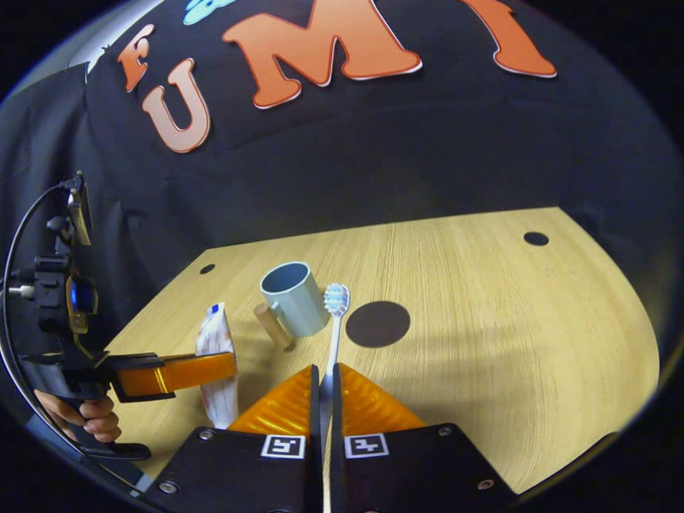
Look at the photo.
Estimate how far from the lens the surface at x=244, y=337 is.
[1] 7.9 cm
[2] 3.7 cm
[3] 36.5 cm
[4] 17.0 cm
[3]
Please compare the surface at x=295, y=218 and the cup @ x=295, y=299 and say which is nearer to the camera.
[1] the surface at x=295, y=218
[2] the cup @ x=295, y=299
[2]
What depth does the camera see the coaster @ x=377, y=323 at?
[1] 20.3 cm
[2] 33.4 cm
[2]
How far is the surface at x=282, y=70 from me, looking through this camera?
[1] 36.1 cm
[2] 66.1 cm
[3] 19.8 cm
[1]
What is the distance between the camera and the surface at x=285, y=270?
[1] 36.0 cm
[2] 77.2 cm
[1]
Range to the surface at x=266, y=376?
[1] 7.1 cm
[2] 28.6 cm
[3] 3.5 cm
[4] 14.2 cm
[2]
